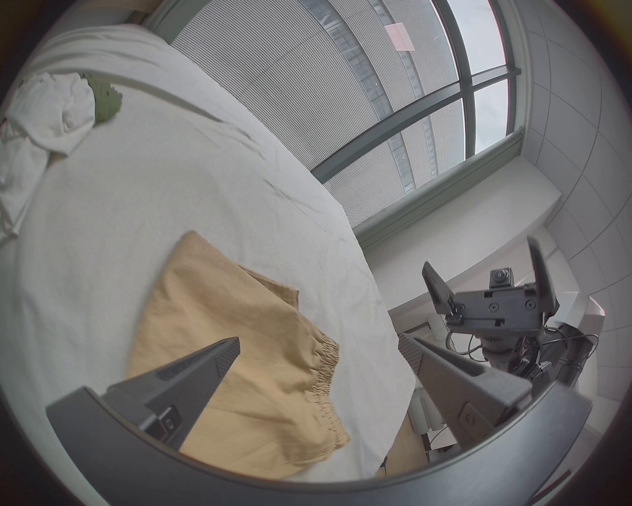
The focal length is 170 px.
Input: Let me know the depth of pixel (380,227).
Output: Roughly 1727mm.
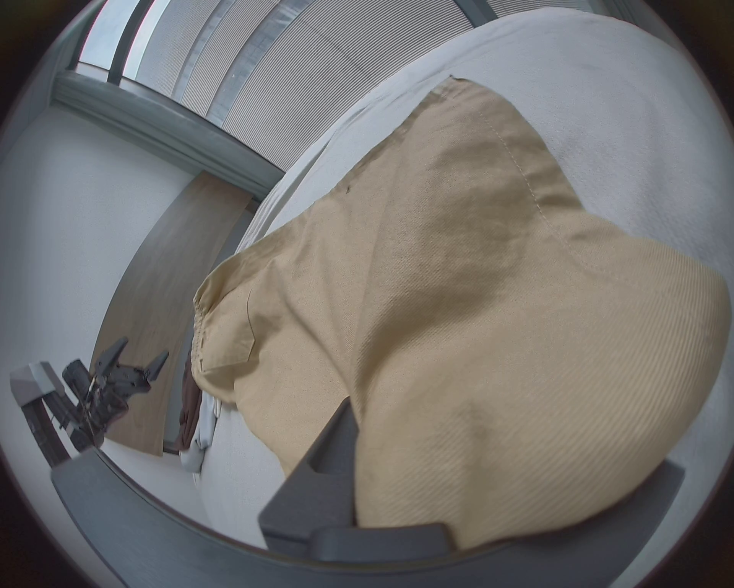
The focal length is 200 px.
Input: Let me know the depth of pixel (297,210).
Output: Roughly 325mm.
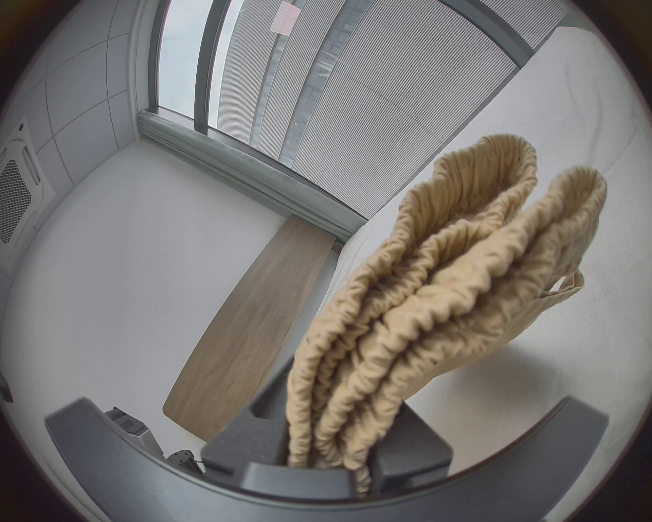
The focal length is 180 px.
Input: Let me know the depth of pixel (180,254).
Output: Roughly 913mm.
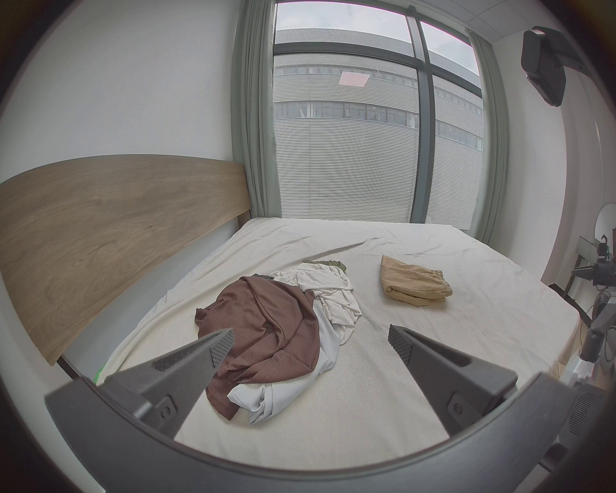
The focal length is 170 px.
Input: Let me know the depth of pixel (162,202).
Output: Roughly 495mm.
